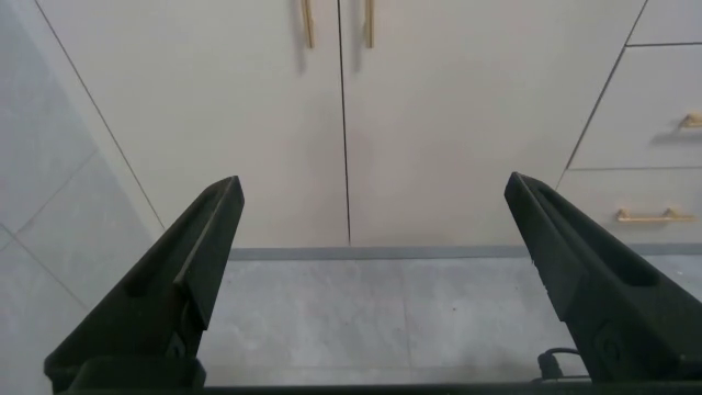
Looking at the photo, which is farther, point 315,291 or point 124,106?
point 315,291

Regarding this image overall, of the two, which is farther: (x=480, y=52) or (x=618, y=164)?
(x=618, y=164)

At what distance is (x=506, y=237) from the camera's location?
2.539 feet

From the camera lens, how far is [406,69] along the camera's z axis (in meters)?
0.524

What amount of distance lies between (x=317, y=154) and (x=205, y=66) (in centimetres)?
21.8

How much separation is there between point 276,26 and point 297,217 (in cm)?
36.2

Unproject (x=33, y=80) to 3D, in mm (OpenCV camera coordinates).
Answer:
(-437, -168, 492)

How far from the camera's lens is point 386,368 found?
691 millimetres

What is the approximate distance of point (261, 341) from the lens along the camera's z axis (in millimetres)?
736

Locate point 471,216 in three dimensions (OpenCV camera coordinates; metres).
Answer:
(0.248, 0.030, 0.731)

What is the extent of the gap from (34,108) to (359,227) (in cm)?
55.6

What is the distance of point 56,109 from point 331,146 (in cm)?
41.5

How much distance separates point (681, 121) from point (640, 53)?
174 millimetres

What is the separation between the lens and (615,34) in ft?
1.623

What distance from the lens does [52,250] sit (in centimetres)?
52.9

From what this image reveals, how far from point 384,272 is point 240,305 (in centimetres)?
33.6

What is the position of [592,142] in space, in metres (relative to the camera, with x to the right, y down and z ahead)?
(0.420, -0.103, 0.613)

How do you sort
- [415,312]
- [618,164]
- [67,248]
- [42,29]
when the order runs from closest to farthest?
[42,29] → [67,248] → [618,164] → [415,312]

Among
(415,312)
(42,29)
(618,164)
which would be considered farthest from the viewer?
(415,312)

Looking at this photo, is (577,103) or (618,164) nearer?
(577,103)

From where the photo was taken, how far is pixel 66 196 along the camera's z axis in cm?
54.9

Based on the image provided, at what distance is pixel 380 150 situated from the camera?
2.032 feet

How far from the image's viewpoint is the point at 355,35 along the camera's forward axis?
1.611 ft
